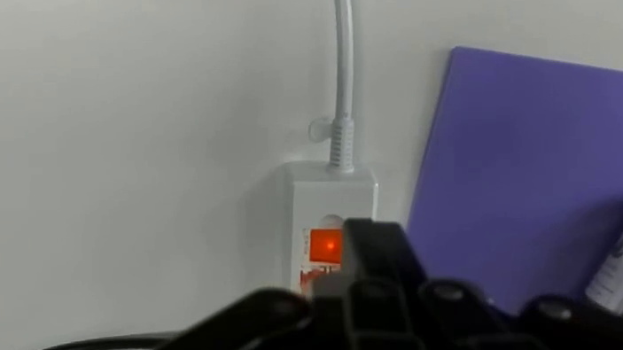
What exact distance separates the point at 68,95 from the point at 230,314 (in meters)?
0.281

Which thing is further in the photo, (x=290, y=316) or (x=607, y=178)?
(x=607, y=178)

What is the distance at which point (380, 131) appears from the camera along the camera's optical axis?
1.263ft

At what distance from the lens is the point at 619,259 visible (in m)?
0.407

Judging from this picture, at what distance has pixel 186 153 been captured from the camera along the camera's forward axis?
0.377m

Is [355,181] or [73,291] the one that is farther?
[73,291]

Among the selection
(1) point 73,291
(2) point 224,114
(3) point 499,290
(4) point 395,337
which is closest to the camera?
(4) point 395,337

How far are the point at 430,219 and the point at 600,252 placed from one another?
111mm

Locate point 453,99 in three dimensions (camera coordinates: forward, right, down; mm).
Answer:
(382, 80, -43)

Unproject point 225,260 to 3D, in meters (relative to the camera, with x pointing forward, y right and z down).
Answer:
(0.402, -0.054, 0.054)

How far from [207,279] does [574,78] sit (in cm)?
24.7

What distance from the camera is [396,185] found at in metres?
0.397

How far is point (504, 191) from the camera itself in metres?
0.404

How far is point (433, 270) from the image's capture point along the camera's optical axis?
417mm

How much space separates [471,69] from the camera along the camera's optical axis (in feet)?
1.239

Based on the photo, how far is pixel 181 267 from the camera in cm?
40.0

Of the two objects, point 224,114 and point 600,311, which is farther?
point 224,114

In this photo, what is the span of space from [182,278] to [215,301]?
2.7 cm

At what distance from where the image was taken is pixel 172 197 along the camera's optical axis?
38.5cm

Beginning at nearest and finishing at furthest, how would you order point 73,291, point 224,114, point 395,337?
point 395,337 < point 224,114 < point 73,291

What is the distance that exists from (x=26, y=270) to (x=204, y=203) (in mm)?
120

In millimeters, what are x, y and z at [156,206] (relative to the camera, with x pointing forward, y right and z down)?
(386, -94, 19)

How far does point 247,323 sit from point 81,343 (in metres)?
0.337
